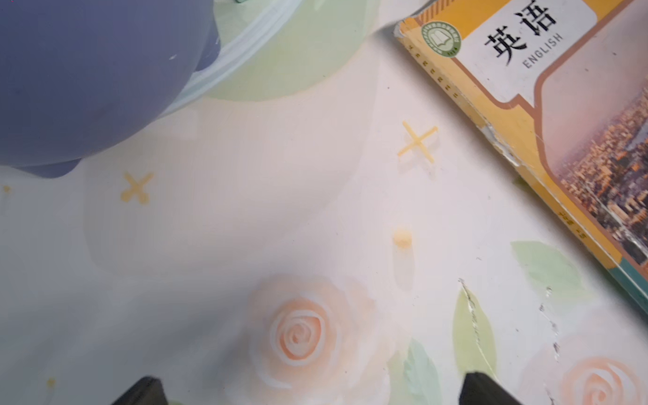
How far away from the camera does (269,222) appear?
0.190 metres

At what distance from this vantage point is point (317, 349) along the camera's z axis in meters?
0.179

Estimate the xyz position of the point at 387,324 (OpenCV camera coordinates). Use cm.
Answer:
(3.6, 6.5, 18.3)

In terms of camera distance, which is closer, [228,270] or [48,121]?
[48,121]

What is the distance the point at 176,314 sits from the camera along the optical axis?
17.8 cm

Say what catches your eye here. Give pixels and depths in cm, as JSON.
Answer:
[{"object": "book", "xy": [602, 120], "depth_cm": 20.7}]

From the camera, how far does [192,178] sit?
19.2 cm

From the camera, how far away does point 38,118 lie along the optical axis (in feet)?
0.384

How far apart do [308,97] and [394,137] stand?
0.202ft

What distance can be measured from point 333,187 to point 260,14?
0.126 m

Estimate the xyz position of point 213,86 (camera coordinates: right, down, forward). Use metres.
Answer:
(-0.073, -0.071, 0.203)

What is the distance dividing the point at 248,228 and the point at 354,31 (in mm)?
146

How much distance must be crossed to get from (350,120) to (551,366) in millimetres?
178

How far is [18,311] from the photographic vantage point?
0.569ft

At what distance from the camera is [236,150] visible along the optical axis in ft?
0.645

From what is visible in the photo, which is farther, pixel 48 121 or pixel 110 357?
pixel 110 357

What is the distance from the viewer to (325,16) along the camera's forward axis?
0.217m

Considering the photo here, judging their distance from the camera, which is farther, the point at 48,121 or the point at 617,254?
the point at 617,254
